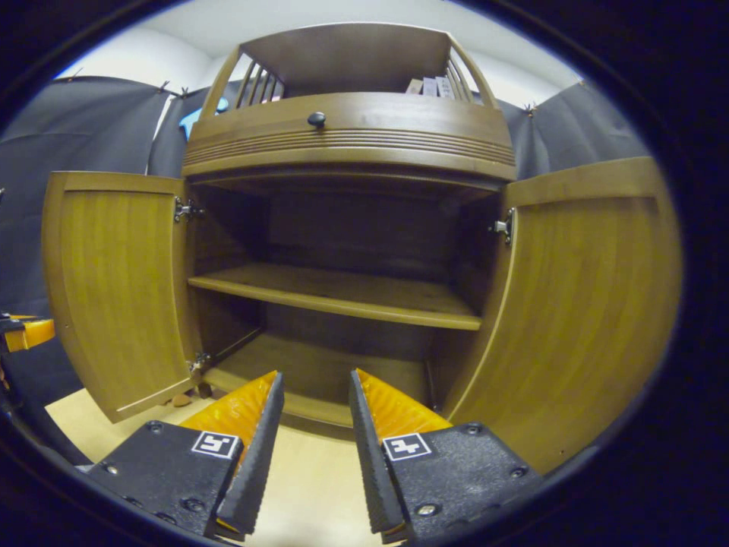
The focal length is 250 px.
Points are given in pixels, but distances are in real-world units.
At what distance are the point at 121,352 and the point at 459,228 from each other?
0.75m

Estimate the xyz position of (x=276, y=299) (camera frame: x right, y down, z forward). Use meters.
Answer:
(-0.135, 0.046, 0.355)

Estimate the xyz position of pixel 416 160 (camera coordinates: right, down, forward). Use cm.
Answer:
(7.4, -16.5, 28.4)

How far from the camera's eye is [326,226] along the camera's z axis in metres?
0.61

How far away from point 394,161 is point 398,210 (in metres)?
0.29

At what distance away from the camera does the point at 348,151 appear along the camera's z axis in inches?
11.53

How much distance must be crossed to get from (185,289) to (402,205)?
0.53 metres

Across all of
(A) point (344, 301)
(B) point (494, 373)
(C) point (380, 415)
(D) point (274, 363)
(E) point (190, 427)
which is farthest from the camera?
(D) point (274, 363)

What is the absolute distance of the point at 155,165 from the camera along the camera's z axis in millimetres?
626

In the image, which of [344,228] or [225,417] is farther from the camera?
[344,228]

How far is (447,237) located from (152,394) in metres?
0.80

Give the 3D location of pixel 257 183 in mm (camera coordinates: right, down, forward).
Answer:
(-191, -192, 391)

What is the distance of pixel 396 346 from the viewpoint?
2.290 ft

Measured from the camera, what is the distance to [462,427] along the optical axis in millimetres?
72

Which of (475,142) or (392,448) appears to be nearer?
(392,448)

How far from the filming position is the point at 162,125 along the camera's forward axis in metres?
0.58

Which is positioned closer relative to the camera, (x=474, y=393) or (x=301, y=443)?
(x=474, y=393)

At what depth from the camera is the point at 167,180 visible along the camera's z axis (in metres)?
0.28

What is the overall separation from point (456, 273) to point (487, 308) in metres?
0.21

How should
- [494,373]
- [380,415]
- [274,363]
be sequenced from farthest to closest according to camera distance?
[274,363]
[494,373]
[380,415]

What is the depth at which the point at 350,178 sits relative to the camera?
35.2 centimetres

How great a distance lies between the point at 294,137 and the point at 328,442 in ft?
2.29

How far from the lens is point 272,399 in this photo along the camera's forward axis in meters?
0.10
